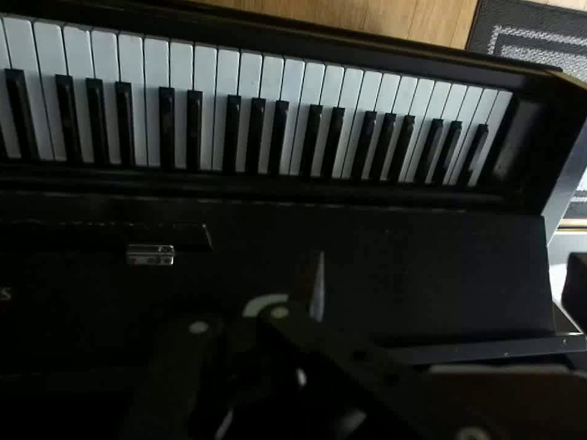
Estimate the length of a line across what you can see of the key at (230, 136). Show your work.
Real span ~ 9.6 cm
Edge pixels: (228, 172), (234, 95)
Span in the image = sqrt((234 - 228)**2 + (172 - 95)**2) = 77 px
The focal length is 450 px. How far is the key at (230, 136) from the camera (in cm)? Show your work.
Depth = focal length * real span / span in the image = 450 * 9.6 / 77 = 56.1 cm
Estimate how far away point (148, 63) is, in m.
0.465
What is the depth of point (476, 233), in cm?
59.7
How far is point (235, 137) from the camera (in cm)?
53.2
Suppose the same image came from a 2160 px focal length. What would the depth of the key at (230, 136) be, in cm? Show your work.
Depth = focal length * real span / span in the image = 2160 * 9.6 / 77 = 269.3 cm
